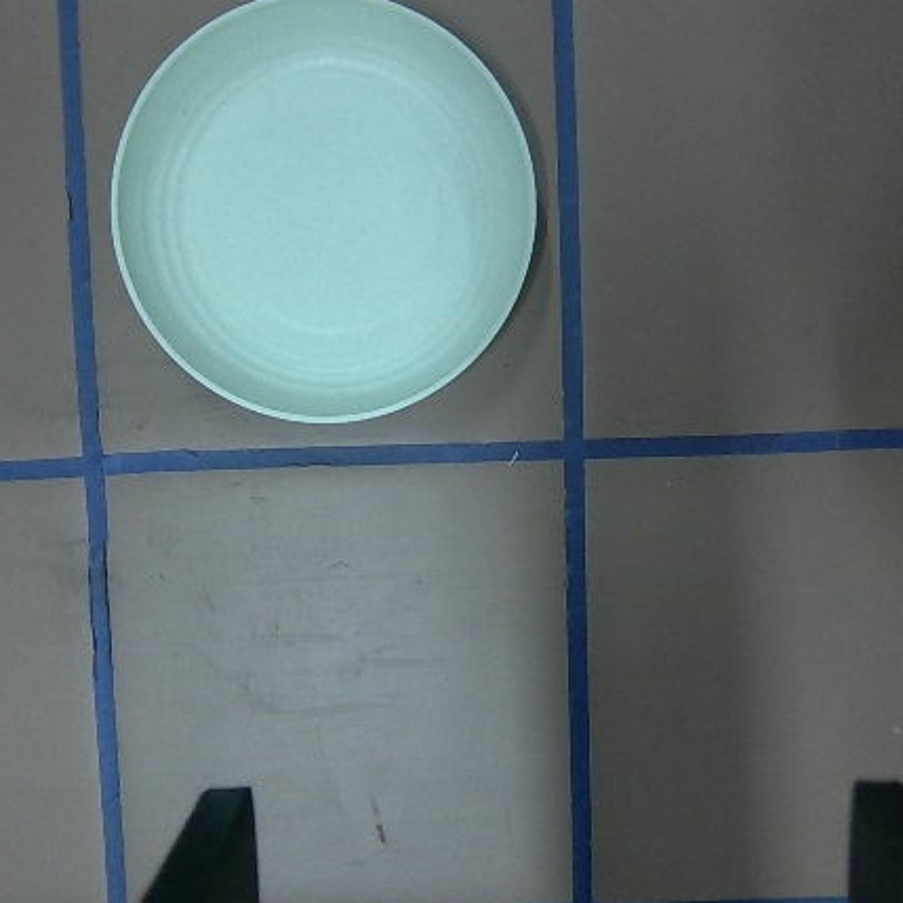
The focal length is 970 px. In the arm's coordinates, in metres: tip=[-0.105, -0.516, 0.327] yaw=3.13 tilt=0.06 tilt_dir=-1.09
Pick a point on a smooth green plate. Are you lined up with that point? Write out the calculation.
Smooth green plate: at (323, 192)
Where the gripper would land: (513, 534)
Error right in the picture ≈ -0.092 m
Error up in the picture ≈ 0.170 m
Picture right, in the arm's axes = (cos(yaw), sin(yaw)) = (cos(3.13), sin(3.13)) = (-1.000, 0.012)
Picture up, in the arm's axes = (-sin(yaw), cos(yaw)) = (-0.012, -1.000)
Move = error right × picture right + error up × picture up = -0.092 × (-1.000, 0.012) + 0.170 × (-0.012, -1.000) = (0.090, -0.171) m
New position = tip + move = (-0.105, -0.516) + (0.090, -0.171) = (-0.015, -0.687) m
Distance to move = √(0.090² + (-0.171)²) = 0.193 m
Lined up (within 0.02 m)? 0.193 ≥ 0.02, so no
